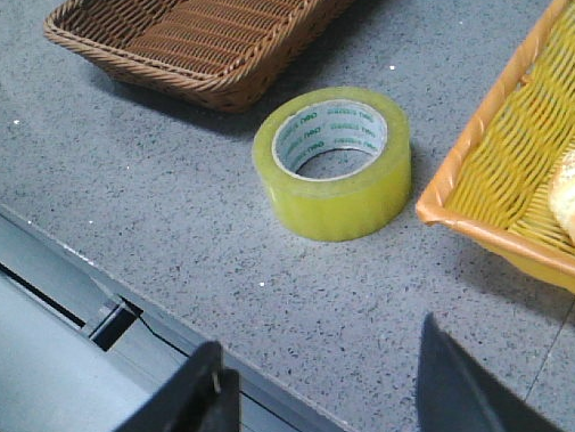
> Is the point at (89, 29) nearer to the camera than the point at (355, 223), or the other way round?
That would be the point at (355, 223).
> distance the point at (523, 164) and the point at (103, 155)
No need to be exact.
They're about 14 inches apart.
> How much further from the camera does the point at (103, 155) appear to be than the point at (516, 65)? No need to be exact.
It's 5 inches deeper.
